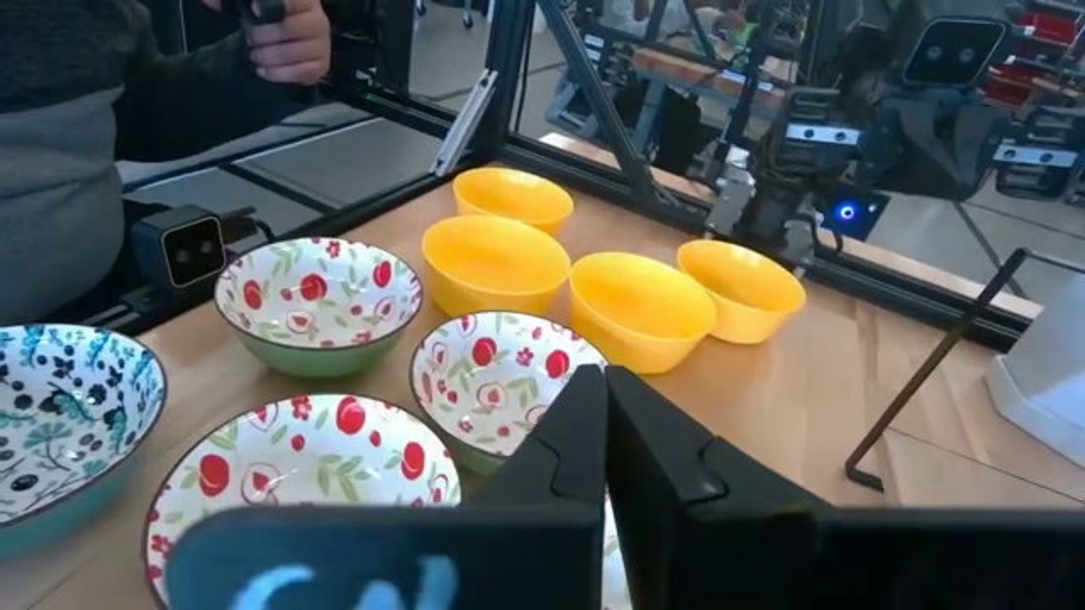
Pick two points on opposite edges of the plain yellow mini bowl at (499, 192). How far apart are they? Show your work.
Physical size ≈ 13.4 cm
Edges: (453, 184), (572, 211)
Apparent size = sqrt((572 - 453)^2 + (211 - 184)^2) = 122 px
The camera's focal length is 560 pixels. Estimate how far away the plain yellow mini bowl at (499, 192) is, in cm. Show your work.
Depth = focal length * physical size / apparent size = 560 * 13.4 / 122 = 61.5 cm
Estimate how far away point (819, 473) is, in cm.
40.3
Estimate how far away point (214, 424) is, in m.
0.340
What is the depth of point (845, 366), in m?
0.525
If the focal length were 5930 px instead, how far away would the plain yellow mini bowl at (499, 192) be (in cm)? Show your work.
Depth = focal length * physical size / apparent size = 5930 * 13.4 / 122 = 651.3 cm
